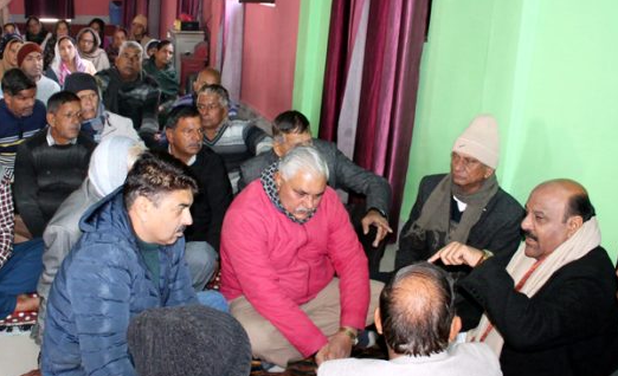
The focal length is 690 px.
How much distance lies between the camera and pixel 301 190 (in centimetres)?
269

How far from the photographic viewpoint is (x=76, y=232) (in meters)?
2.81

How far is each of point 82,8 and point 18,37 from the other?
273 inches

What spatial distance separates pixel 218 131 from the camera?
4426 millimetres

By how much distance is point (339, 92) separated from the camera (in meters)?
4.81

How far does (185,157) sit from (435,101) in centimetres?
141

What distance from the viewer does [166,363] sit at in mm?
1346

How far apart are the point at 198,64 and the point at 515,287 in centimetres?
698

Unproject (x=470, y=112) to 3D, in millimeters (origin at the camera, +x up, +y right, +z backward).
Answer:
(376, 807, -3497)

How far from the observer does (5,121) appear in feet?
14.0

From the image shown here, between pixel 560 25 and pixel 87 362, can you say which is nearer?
pixel 87 362

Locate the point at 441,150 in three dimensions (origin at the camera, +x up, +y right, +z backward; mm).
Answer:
(206, 727, -3848)

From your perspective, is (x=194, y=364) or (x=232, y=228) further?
(x=232, y=228)

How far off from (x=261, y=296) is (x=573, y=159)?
4.57ft

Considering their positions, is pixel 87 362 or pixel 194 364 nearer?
pixel 194 364

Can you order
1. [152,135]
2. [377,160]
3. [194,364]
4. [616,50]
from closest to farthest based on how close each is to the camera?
[194,364], [616,50], [377,160], [152,135]

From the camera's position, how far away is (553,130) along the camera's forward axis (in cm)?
298

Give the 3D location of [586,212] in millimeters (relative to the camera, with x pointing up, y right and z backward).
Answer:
(-84, 953, -2422)

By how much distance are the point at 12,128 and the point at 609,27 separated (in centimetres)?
344

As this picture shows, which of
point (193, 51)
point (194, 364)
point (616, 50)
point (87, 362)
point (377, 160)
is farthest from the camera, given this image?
point (193, 51)

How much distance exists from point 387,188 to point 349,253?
0.78 meters

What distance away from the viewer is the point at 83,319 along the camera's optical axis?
2.08 metres

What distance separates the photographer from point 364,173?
3.84 m
